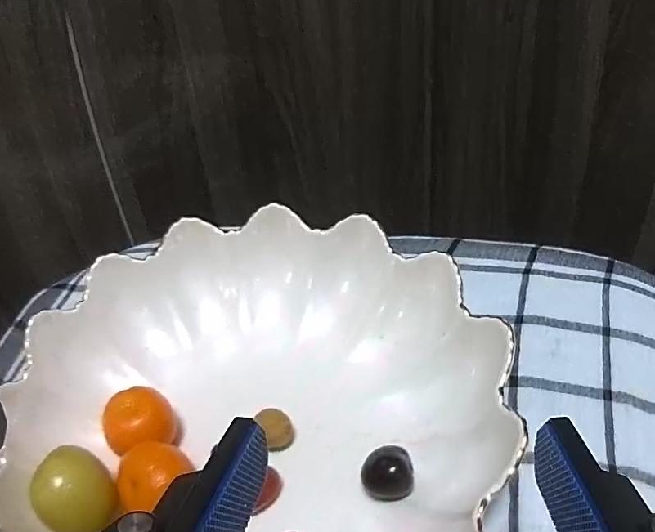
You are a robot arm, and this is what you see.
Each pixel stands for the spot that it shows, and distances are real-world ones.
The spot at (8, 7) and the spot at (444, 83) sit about 54 cm from each other.
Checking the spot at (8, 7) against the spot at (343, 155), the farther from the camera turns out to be the spot at (343, 155).
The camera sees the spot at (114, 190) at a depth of 52 cm.
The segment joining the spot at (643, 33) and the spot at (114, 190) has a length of 56 cm.
